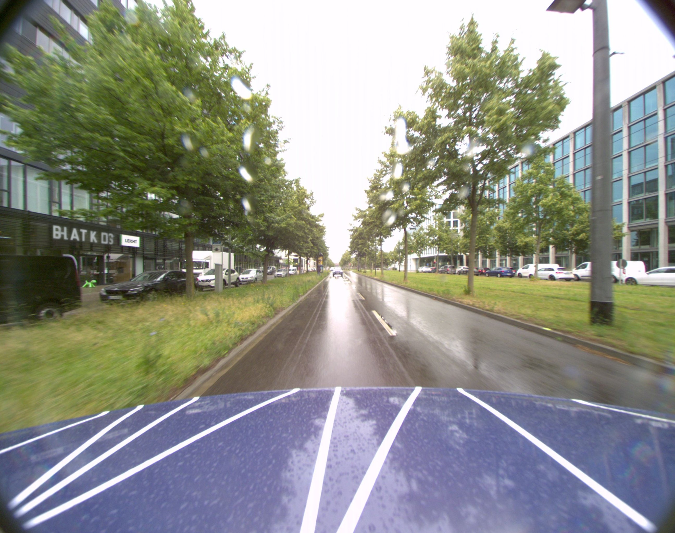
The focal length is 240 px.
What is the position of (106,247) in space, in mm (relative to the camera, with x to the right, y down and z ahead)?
(-19561, -1791, 19991)

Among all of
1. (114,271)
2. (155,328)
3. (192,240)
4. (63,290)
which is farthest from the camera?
(114,271)

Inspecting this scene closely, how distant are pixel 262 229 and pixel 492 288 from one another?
15.2 m

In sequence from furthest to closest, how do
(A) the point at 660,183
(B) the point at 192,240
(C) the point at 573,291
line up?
(A) the point at 660,183, (C) the point at 573,291, (B) the point at 192,240

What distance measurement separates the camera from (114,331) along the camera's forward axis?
5.38 meters

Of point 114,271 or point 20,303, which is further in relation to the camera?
point 114,271

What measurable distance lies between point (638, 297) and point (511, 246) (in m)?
34.8

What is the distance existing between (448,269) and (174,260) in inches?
1782

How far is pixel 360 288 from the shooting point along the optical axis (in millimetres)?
17158

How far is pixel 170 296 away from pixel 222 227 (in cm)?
380

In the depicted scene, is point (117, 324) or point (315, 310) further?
point (315, 310)

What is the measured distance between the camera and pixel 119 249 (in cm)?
2305

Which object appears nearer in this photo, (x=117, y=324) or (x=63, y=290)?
(x=117, y=324)

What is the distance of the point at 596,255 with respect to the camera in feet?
15.8

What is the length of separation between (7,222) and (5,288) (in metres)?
17.4

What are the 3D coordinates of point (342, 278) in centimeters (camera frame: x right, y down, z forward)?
(69, 181, 4463)

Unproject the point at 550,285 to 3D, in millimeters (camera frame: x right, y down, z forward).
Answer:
(14171, 1062, 15890)

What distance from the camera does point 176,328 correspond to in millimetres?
5655

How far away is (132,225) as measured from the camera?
20.6ft

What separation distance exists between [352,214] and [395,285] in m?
7.38

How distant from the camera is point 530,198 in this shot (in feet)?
64.1

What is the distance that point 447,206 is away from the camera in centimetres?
1118

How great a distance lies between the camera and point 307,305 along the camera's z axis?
10.3 meters
